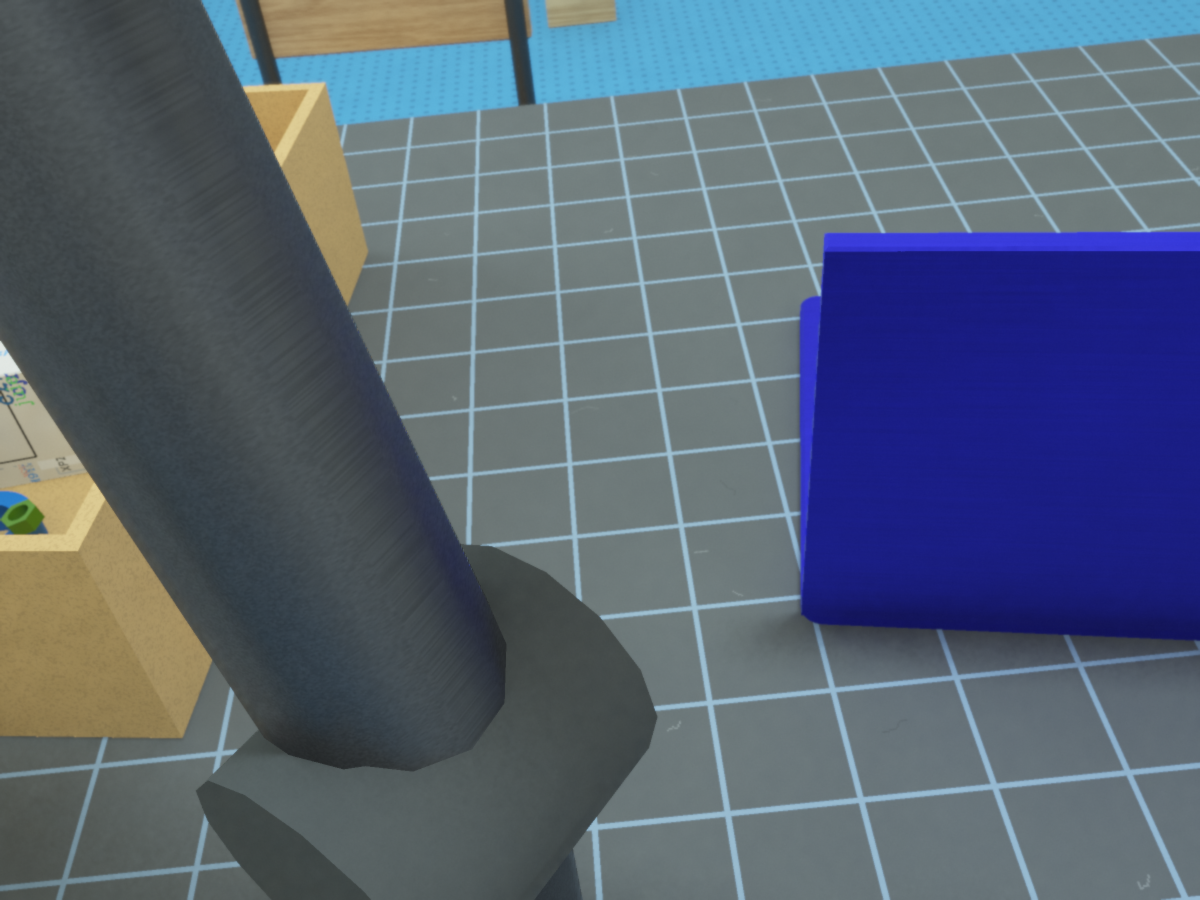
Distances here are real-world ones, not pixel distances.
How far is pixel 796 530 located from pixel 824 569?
0.267 ft

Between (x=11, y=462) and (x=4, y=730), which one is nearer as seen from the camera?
(x=4, y=730)

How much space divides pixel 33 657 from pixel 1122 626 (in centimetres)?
45.4

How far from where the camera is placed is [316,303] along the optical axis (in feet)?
0.656

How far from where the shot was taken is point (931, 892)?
17.20 inches

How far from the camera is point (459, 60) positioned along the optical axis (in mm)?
3115

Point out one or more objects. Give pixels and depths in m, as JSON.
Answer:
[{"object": "nut", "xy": [23, 518], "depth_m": 0.577}]

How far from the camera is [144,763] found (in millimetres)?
507

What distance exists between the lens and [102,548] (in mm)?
450

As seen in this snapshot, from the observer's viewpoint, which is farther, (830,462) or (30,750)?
(30,750)

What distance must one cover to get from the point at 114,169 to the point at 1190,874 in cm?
43.6

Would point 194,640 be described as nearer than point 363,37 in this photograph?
Yes

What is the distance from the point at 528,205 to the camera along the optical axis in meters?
0.821

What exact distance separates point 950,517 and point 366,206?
1.722 feet

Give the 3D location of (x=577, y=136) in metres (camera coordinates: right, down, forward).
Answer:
(-0.017, -0.236, 0.889)

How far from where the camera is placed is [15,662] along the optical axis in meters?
0.484

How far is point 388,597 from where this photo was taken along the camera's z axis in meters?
0.217

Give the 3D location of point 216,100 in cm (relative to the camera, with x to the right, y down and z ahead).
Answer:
(-5.9, -5.4, 18.1)
